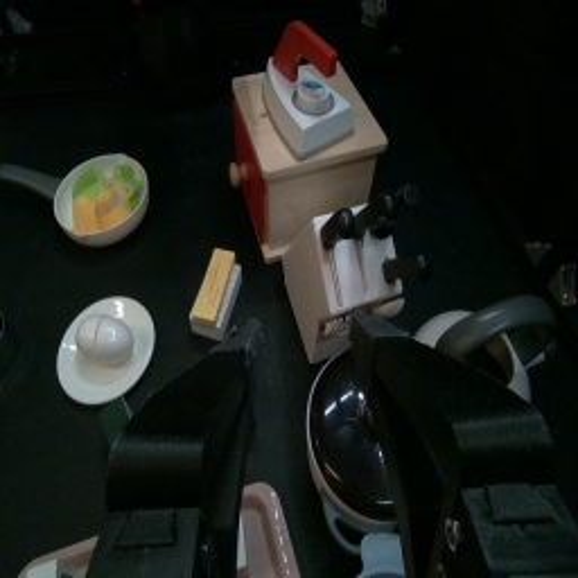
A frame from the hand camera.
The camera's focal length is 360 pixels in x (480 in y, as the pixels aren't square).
The actual distance between the spot at (220, 362) and the spot at (68, 556) is close to 10.9 inches.
Comparing how far the spot at (310, 281) and the spot at (269, 238) are from the camera, the nearer is the spot at (310, 281).
In the real scene, the spot at (91, 276) and the spot at (310, 281) are separated by 11.4 inches, point to point.
